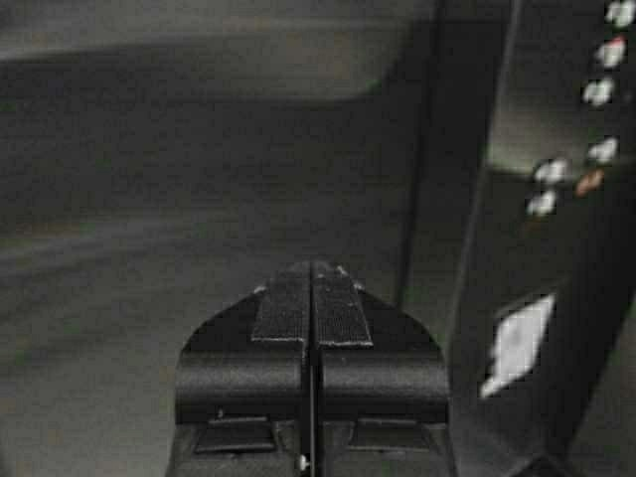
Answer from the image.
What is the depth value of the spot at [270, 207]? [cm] Depth: 60.1 centimetres.
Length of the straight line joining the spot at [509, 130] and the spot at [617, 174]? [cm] Estimated: 20.8 centimetres.
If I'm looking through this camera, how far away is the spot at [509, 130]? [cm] It's roughly 60.4 centimetres from the lens.
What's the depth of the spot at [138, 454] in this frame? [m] 0.681 metres from the camera.
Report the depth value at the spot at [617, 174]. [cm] The depth is 73.6 centimetres.
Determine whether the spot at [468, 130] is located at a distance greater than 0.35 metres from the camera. yep
